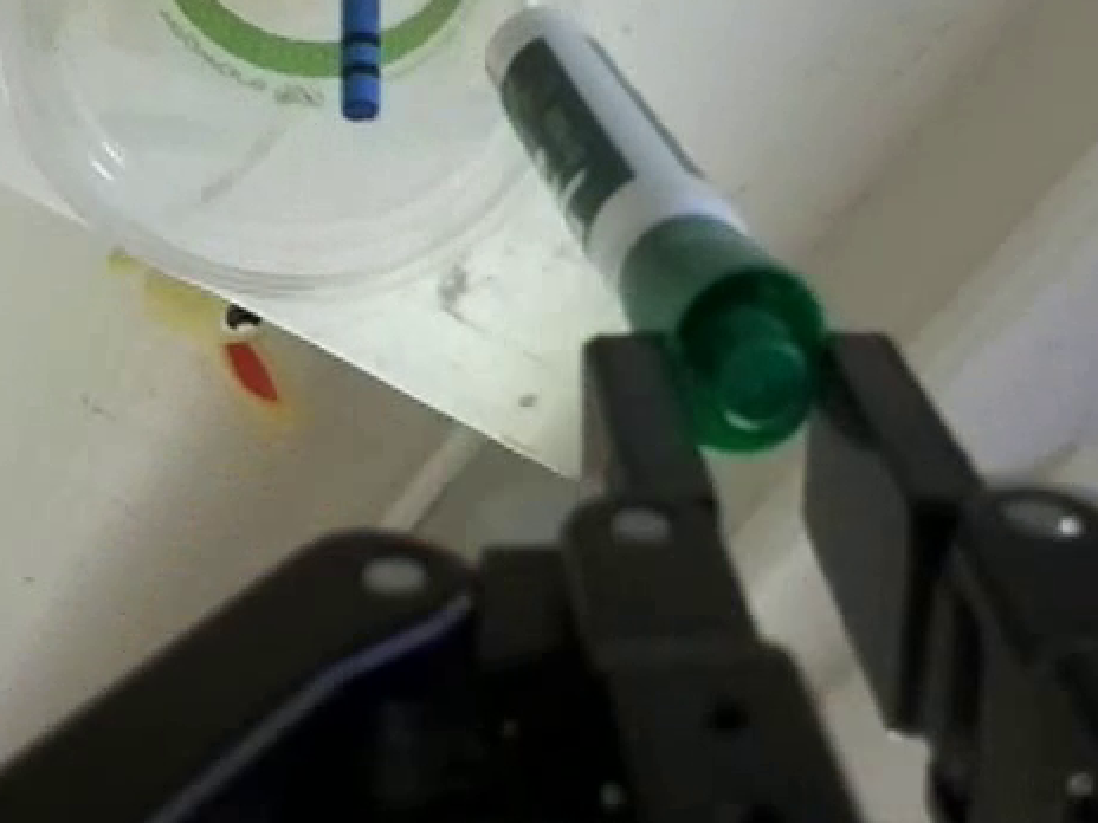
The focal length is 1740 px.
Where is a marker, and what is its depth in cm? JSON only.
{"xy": [706, 292], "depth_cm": 17.1}
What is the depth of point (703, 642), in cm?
10.6
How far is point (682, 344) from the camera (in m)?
0.170
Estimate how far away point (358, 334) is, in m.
0.452
